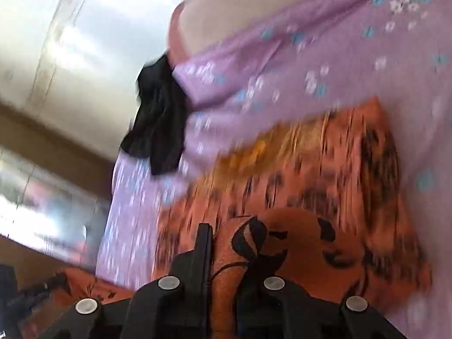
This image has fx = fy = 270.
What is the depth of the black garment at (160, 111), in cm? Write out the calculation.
True size ≈ 26.3 cm
Edge pixels: (148, 162), (171, 69)
Apparent size = sqrt((171 - 148)^2 + (162 - 69)^2) = 96 px
Depth = focal length * true size / apparent size = 270 * 26.3 / 96 = 74.0 cm
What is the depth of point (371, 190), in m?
0.238
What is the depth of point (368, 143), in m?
0.258
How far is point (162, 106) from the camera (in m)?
0.699
